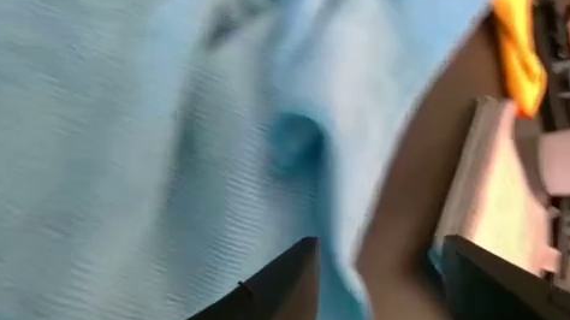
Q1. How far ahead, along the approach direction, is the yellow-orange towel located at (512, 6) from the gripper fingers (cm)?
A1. 37.0 centimeters

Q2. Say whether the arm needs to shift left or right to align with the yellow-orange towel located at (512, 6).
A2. right

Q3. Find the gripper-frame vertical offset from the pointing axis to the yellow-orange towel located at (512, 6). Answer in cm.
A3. up: 9.0 centimeters

